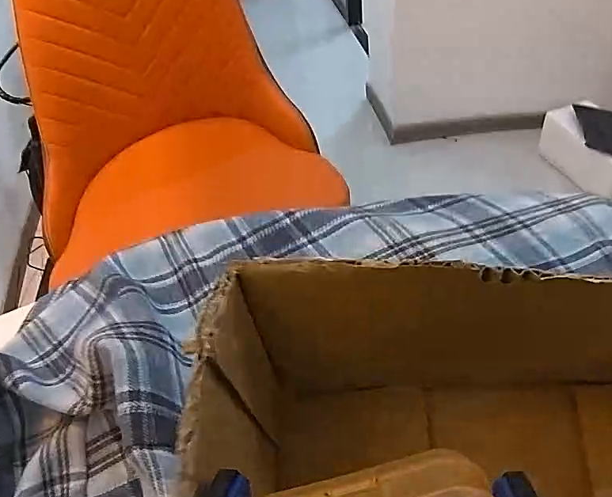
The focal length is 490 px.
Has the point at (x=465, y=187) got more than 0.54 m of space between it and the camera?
yes
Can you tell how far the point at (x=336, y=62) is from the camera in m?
1.96 m
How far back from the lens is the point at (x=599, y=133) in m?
1.17 m
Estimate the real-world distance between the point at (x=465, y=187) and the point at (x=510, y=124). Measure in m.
0.36 m
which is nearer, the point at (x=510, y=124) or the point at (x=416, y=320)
the point at (x=416, y=320)
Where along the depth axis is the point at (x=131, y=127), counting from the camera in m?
0.85 m
